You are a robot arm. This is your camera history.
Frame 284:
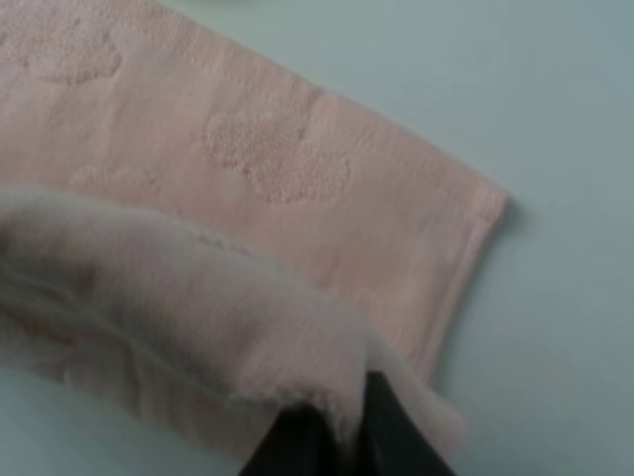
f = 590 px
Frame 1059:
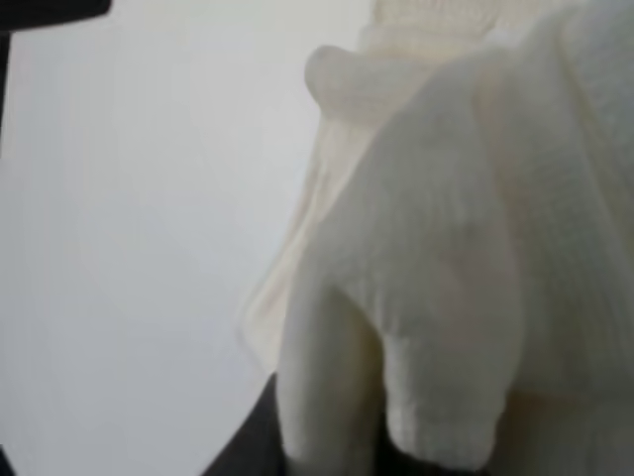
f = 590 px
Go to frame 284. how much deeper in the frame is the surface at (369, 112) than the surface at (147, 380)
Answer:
0.032 meters
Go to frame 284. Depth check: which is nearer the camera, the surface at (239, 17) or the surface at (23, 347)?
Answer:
the surface at (23, 347)
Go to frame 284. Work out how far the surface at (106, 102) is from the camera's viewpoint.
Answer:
0.202 meters
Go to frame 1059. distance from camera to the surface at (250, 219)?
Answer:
0.222 meters
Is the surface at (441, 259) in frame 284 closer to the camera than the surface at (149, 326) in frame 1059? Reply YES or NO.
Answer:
YES
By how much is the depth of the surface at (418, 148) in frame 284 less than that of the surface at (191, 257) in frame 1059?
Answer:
0.039 meters
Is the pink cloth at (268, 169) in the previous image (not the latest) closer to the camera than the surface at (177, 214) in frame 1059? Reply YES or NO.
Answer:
YES
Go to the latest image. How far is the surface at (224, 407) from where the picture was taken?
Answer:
0.234 meters
